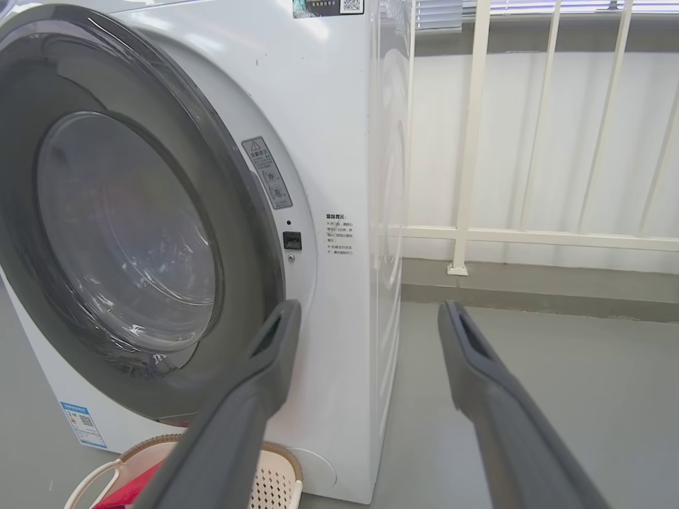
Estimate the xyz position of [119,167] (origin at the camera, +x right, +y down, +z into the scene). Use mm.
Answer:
(-286, -113, 474)

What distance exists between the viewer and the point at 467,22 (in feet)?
3.732

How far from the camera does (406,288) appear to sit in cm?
126.7

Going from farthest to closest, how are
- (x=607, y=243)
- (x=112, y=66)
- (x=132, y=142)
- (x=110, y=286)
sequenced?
1. (x=607, y=243)
2. (x=110, y=286)
3. (x=132, y=142)
4. (x=112, y=66)

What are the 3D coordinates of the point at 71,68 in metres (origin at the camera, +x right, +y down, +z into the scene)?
(-0.273, -0.189, 0.373)

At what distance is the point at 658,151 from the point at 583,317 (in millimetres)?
623

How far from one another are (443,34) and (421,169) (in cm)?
43.9

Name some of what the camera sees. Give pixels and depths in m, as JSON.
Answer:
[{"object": "white railing", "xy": [577, 240], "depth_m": 1.192}]

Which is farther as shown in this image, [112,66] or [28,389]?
[28,389]

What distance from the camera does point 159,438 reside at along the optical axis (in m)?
0.551

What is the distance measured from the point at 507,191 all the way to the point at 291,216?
1154 mm

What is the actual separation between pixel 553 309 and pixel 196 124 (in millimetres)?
1241

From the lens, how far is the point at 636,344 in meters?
0.960

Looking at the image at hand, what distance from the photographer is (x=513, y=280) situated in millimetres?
1264

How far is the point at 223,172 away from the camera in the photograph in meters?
0.350

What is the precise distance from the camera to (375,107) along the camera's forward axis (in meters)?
0.370

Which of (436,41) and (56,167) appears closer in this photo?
(56,167)

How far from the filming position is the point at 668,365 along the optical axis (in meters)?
0.865
